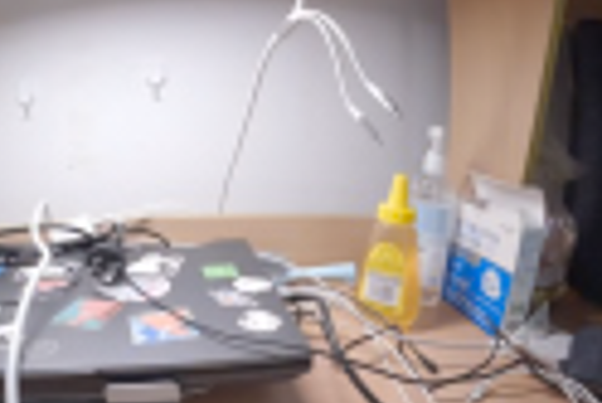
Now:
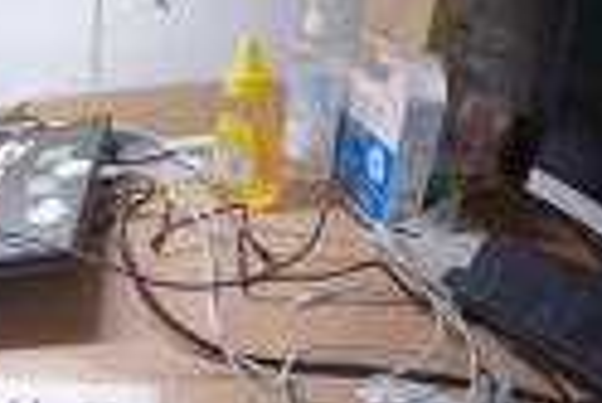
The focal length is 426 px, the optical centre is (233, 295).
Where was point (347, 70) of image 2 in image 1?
[457, 205]
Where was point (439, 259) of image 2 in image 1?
[547, 356]
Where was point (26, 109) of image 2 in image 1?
[149, 224]
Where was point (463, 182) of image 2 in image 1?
[544, 293]
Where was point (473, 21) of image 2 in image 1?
[546, 154]
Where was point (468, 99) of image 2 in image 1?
[548, 222]
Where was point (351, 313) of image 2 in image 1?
[509, 402]
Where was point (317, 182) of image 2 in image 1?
[428, 307]
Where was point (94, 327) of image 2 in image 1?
out of view
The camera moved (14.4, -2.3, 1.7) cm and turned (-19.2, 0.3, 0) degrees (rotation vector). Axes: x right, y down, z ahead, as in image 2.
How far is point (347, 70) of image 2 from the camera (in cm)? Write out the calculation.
Same point in image 1: (457, 205)
Lens distortion: too large to triangulate
Depth by eye ≈ 36.1 cm
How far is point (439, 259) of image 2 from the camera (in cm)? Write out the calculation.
Same point in image 1: (547, 356)
Lens distortion: too large to triangulate
Depth by eye ≈ 32.5 cm
